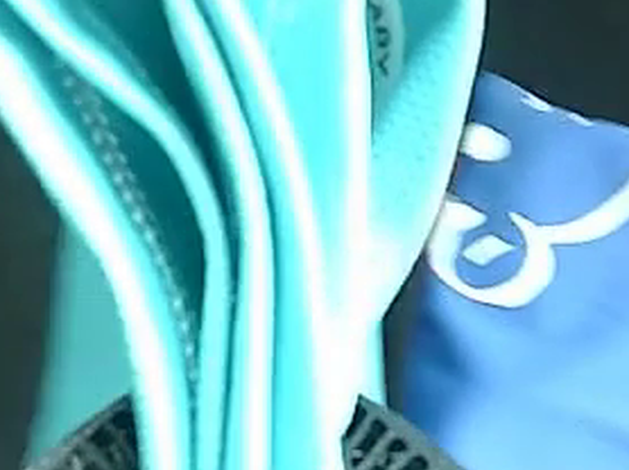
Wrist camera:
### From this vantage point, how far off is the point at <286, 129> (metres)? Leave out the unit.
0.112

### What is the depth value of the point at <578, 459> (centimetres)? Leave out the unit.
25.5

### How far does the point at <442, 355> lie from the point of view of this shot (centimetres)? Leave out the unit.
26.4

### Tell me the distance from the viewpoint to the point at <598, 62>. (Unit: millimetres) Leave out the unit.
376

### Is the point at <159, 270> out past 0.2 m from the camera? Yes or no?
No.

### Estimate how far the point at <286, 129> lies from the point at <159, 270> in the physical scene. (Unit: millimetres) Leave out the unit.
21

